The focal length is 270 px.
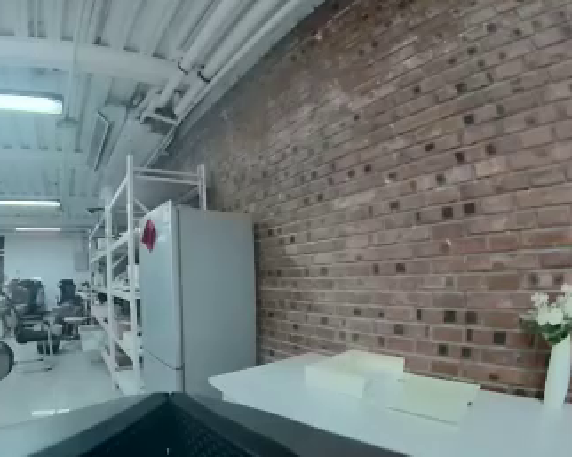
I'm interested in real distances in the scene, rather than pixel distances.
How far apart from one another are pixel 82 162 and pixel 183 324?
328.3 cm

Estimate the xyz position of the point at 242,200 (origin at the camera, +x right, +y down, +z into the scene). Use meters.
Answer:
(-0.286, -0.197, 1.843)

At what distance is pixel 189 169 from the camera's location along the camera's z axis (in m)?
2.441

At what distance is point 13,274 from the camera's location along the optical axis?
2564 mm

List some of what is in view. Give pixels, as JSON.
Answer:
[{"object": "desk", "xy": [462, 434]}]

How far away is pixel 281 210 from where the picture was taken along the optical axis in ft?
5.222

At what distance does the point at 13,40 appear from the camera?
106.7cm

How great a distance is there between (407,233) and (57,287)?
14.495 feet

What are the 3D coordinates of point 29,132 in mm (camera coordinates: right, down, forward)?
(-2826, -1300, 2129)

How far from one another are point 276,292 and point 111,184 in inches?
119.66

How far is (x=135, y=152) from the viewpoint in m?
2.644

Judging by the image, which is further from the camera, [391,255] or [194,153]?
[194,153]

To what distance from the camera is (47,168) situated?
284.6 centimetres

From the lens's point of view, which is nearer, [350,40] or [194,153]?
[350,40]

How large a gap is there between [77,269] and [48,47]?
332.6 cm

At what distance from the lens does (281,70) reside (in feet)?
5.365

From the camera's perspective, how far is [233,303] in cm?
144.5

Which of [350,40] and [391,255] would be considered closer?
[391,255]
